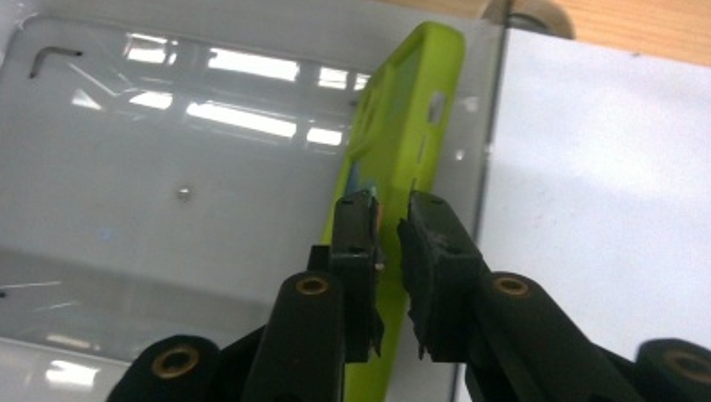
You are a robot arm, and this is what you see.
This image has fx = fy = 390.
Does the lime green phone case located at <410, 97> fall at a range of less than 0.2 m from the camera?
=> Yep.
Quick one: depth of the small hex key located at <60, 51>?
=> 0.203 m.
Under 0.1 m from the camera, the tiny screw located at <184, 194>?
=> Nope.
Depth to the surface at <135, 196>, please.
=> 0.192 m.
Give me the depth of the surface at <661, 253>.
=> 0.196 m.
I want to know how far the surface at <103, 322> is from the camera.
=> 0.183 m.
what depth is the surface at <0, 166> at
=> 0.193 m.
